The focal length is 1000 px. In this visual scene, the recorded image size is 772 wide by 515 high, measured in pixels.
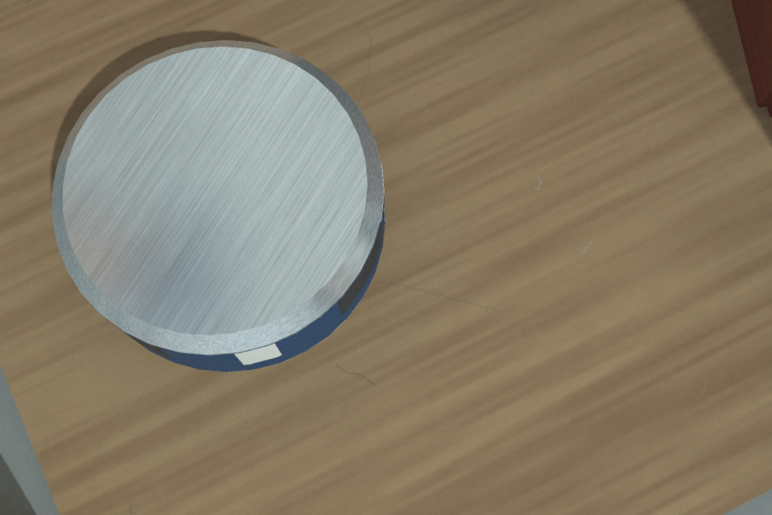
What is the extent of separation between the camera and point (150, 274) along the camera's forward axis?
24.5 cm

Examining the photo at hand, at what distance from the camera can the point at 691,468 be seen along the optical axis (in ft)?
0.869

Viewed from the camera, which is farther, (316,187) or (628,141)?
(628,141)

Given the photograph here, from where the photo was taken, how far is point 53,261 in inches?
11.12

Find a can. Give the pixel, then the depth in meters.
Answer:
(221, 205), 0.249 meters

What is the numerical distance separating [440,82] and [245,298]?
0.096 metres

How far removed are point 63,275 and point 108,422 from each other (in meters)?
0.044

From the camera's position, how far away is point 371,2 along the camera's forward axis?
303 mm

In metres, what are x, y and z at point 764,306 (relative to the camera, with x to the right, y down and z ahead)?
(0.105, 0.014, 0.277)

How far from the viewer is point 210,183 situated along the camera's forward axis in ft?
0.823

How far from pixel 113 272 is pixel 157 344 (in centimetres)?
2.1

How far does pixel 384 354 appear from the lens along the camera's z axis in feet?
0.899

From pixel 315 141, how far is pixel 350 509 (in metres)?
0.097

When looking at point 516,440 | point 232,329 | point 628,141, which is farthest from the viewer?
point 628,141

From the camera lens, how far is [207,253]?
246 mm

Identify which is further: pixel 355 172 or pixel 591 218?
pixel 591 218

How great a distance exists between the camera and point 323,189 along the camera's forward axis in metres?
0.250

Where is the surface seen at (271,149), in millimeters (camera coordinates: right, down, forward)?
(-29, -28, 253)
